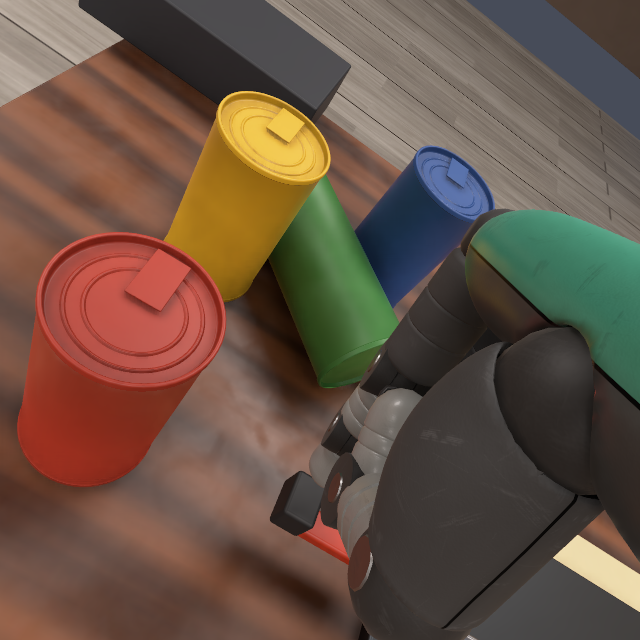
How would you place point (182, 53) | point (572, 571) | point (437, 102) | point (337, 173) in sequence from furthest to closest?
point (437, 102) > point (337, 173) > point (182, 53) > point (572, 571)

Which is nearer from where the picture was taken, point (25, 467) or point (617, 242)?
point (617, 242)

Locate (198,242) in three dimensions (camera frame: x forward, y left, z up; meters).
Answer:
(0.293, 0.067, 0.043)

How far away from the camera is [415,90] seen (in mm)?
2447

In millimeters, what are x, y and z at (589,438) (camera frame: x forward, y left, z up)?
(85, -43, -19)

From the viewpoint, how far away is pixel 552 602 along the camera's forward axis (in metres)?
0.32

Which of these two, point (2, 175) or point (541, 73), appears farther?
point (541, 73)

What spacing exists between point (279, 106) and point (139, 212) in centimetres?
11.8

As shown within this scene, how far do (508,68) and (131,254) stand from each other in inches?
142.75

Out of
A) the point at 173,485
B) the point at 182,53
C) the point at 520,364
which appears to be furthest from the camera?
the point at 182,53

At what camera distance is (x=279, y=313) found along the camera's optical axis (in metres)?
0.35

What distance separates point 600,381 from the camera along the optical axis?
0.08 metres

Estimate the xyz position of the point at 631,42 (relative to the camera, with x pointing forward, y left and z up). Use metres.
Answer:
(4.716, -2.775, 2.472)

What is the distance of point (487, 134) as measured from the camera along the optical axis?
8.457 ft

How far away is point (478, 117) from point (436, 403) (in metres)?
2.83

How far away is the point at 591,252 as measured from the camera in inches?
4.09

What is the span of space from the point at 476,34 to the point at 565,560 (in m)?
3.62

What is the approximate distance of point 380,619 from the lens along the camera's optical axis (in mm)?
113

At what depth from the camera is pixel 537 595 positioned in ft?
1.04

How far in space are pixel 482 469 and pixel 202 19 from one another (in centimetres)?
41.3

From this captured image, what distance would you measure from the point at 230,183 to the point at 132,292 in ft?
0.32

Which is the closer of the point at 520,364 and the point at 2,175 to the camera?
the point at 520,364

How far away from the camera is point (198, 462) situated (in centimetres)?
27.3
